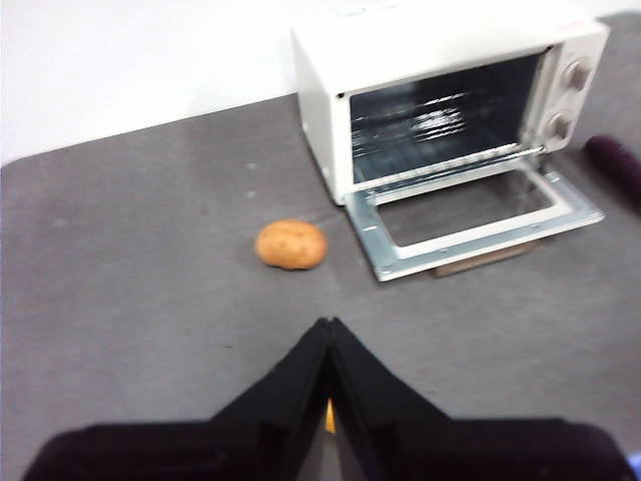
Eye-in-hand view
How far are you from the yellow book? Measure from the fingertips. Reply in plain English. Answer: This image doesn't seem to have a yellow book in it.
The potato @ (291, 246), relative to the gripper: left side or right side? Reply in plain English. Answer: From what I can see, left.
